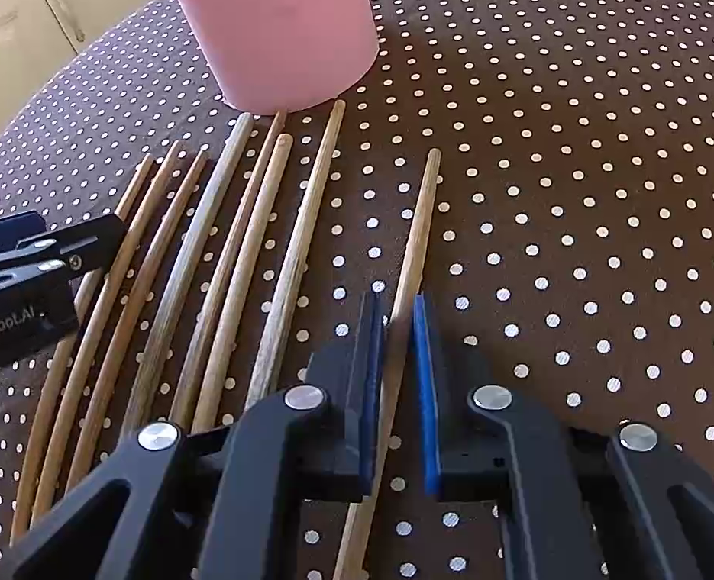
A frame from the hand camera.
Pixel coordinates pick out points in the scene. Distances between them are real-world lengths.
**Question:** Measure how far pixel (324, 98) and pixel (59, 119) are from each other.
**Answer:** 193mm.

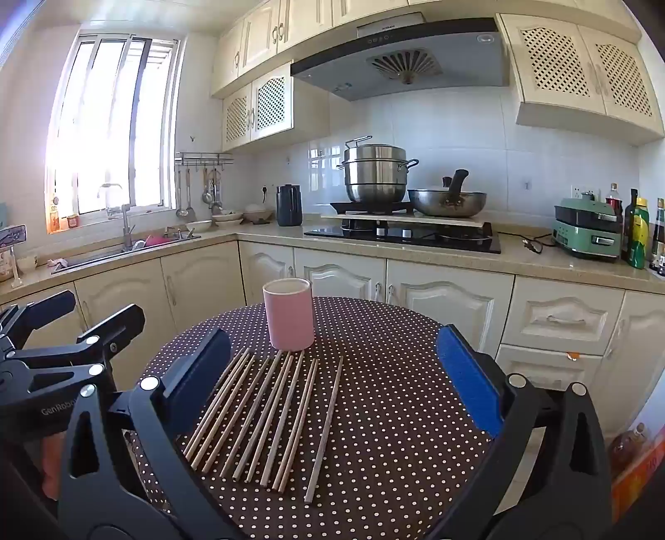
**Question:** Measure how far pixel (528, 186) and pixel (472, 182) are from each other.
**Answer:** 291mm.

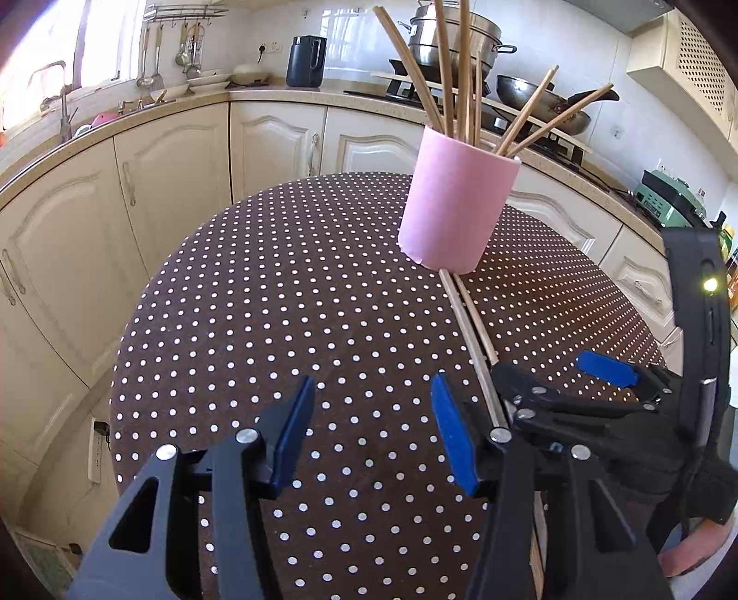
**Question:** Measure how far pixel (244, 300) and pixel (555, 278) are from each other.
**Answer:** 318mm.

